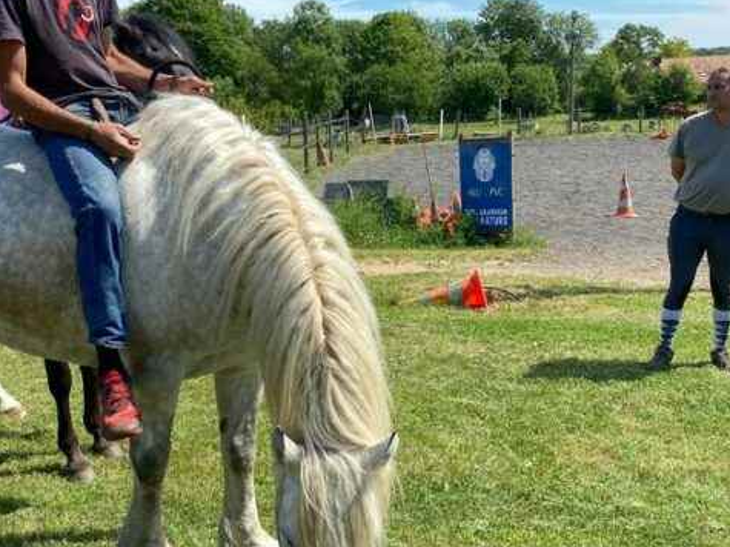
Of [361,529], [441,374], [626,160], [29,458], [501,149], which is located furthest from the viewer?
[626,160]

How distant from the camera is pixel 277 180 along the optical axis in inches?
118

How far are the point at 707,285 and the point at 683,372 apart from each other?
3817mm

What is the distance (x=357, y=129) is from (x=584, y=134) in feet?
40.7

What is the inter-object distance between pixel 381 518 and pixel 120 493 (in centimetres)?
225

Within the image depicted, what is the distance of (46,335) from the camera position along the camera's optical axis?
10.7ft

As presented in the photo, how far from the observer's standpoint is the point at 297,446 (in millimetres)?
2516

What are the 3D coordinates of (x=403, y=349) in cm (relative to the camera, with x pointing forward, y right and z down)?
(690, 29, 58)

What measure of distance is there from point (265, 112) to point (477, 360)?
21.1 m

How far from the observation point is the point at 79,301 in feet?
10.2

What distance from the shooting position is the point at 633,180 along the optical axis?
22017 mm

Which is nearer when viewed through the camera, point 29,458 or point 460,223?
point 29,458

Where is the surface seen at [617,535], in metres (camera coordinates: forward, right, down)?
(3.81, 1.04, 1.08)

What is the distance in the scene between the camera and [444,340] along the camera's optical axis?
23.5 ft

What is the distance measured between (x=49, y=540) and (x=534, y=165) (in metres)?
26.2

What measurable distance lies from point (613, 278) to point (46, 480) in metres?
7.37

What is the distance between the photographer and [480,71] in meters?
64.7

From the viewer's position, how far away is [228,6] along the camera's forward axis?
240ft

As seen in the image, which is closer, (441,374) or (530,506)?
(530,506)

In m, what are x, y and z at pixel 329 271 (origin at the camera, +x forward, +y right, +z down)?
(2.81, -0.11, -0.01)

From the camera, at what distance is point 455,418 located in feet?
17.6

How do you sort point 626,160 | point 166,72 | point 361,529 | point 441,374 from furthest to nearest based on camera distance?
1. point 626,160
2. point 441,374
3. point 166,72
4. point 361,529
